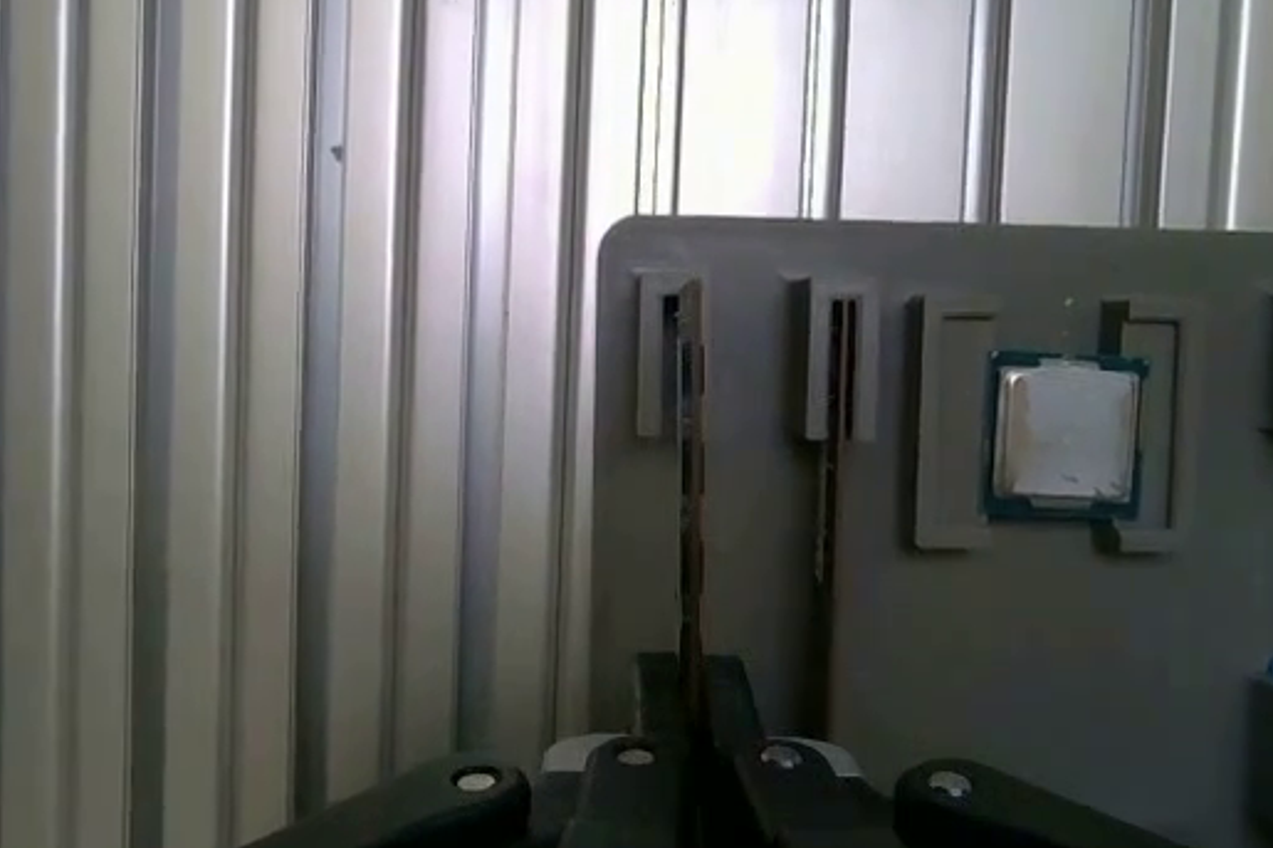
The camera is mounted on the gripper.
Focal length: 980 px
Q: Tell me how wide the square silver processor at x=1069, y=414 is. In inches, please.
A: About 1.2 inches across.
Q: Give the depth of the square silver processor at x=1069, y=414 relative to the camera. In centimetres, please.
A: About 21.5 centimetres.
